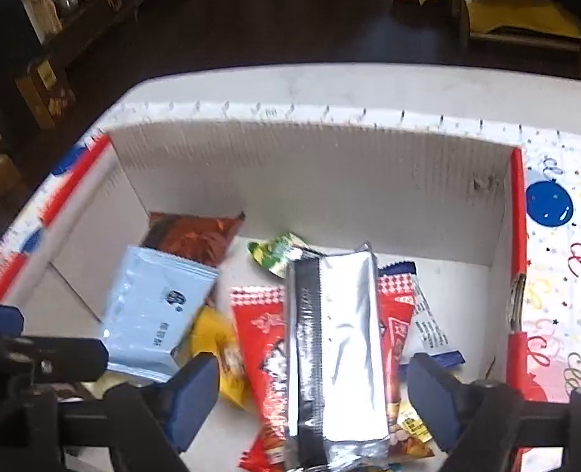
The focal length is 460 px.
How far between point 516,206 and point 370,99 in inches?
11.26

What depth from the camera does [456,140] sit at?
0.244m

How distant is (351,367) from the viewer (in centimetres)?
20.6

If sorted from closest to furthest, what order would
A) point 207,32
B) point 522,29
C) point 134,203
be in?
point 134,203, point 522,29, point 207,32

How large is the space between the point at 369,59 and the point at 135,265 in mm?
1857

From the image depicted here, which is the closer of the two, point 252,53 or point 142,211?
point 142,211

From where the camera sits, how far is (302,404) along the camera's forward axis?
0.672ft

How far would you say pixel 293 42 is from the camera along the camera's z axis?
2.146 metres

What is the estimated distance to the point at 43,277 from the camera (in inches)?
10.67

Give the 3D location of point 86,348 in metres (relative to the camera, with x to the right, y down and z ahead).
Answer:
(-0.084, 0.045, 0.176)

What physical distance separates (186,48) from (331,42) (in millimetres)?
812

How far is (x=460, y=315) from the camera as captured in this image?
0.287 m

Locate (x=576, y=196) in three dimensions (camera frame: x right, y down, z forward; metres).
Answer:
(0.234, -0.034, 0.332)

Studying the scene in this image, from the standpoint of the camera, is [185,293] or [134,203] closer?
[185,293]

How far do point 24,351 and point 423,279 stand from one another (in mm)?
251

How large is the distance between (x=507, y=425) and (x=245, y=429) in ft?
0.719

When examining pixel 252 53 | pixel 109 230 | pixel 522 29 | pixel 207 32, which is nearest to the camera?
pixel 109 230

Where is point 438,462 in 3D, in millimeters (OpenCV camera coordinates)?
(80, 125, 227)

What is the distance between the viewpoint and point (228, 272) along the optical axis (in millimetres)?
347

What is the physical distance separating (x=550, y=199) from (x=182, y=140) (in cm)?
28.6

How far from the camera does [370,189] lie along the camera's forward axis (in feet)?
0.952

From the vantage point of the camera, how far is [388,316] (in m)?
0.240

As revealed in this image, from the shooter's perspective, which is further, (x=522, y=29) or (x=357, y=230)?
(x=522, y=29)
